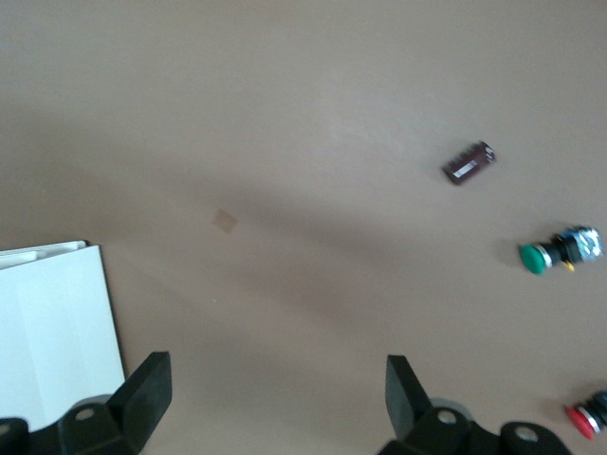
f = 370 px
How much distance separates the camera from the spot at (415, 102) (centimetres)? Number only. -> 44.6
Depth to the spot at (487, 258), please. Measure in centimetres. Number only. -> 46.6
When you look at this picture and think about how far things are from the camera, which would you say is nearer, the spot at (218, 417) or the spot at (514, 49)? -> spot at (514, 49)
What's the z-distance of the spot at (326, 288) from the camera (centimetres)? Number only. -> 50.0
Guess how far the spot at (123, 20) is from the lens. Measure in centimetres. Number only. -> 47.4
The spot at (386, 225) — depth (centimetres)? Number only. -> 47.5
